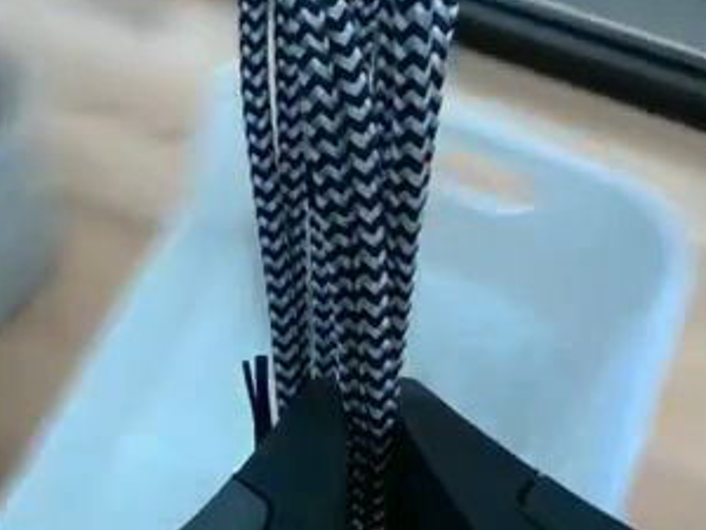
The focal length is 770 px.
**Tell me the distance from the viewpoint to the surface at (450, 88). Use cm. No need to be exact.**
33 cm.

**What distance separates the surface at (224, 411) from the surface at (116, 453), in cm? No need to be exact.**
4 cm.

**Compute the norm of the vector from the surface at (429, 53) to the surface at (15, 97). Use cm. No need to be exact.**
17 cm.

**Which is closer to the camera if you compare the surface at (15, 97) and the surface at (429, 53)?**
The surface at (429, 53).

